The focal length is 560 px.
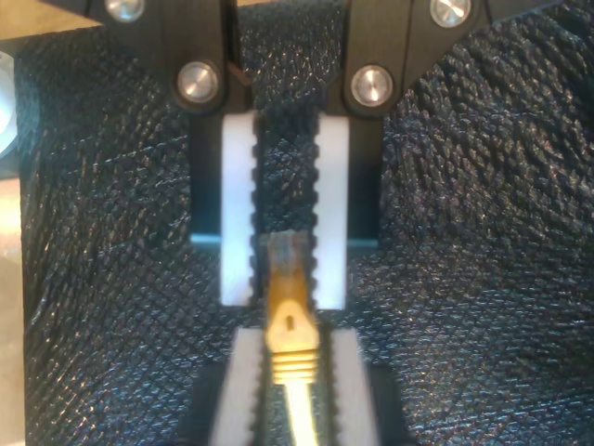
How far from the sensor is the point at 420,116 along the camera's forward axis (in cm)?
42.6

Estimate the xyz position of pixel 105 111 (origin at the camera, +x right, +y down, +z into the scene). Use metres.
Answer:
(-0.157, -0.087, 0.450)

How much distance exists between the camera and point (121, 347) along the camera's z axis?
0.424 m

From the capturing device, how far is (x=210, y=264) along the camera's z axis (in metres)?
0.426

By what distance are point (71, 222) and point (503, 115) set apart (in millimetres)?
337

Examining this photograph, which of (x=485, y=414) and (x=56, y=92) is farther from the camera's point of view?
(x=56, y=92)

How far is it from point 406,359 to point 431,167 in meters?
0.140

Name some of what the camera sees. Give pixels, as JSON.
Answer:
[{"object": "clear plug", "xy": [289, 254]}]

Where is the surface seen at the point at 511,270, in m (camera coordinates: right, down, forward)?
(0.149, 0.036, 0.408)

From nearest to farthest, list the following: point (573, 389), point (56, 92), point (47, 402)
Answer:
point (573, 389) < point (47, 402) < point (56, 92)

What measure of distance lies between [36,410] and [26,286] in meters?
0.092

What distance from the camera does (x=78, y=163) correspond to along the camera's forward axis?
0.446 meters

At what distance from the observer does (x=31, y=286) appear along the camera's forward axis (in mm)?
436

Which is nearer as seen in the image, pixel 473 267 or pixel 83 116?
pixel 473 267

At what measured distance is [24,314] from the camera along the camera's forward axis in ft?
1.419

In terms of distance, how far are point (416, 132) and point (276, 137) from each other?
106mm

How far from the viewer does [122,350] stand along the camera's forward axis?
1.388 feet

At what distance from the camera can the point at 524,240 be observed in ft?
1.346
